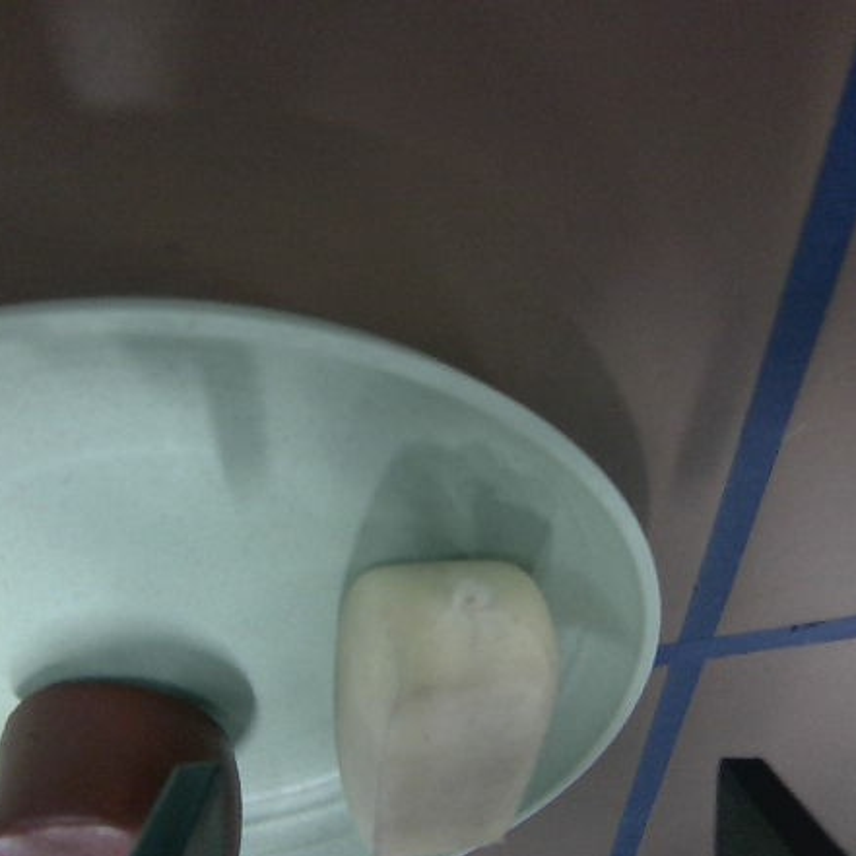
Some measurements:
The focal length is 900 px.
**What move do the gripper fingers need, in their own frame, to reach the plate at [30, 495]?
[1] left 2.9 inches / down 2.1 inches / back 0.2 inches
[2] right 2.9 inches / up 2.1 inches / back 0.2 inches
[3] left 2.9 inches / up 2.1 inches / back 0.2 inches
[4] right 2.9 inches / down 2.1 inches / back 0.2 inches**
3

